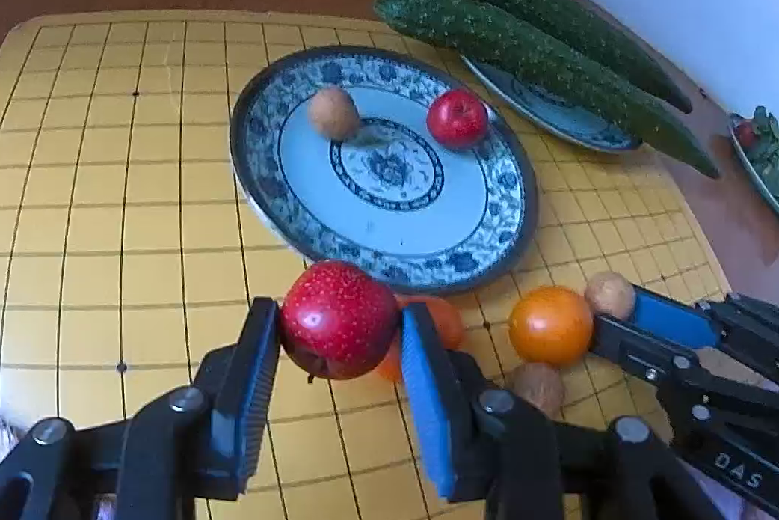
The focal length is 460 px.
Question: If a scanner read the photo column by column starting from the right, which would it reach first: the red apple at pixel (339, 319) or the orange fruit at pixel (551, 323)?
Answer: The orange fruit.

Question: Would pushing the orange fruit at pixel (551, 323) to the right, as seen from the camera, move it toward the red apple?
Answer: No.

